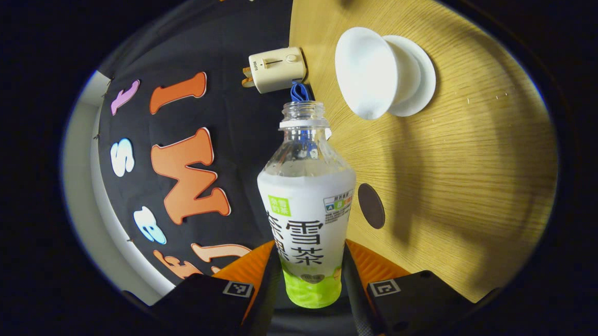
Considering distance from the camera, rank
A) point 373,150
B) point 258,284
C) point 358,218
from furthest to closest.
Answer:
point 358,218, point 373,150, point 258,284

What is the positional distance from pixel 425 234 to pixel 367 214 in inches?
6.16

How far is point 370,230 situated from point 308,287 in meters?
0.227

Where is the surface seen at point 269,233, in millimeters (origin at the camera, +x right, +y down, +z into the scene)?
(-114, 276, 570)

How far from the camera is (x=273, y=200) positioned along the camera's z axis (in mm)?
79

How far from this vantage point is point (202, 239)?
1.783 feet

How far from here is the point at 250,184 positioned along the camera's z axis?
54.9 cm

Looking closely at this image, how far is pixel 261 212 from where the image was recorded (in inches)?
22.05

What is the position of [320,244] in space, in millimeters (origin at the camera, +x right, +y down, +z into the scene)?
(12, 49, 84)

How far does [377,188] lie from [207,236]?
25.63 inches

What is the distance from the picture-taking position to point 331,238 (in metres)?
0.084

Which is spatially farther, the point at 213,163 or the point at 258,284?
the point at 213,163

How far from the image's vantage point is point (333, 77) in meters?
0.258

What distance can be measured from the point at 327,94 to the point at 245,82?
296 mm

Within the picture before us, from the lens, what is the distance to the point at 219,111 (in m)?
0.529

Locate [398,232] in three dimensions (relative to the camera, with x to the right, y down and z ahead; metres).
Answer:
(0.136, 0.101, 0.181)

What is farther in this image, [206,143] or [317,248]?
[206,143]

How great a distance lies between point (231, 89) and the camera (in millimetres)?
520

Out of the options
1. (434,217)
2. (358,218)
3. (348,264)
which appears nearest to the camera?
(348,264)

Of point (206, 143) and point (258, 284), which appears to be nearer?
point (258, 284)

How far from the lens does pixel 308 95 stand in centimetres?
40.3

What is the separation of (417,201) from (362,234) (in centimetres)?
22.9

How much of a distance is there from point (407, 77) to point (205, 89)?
66.8cm
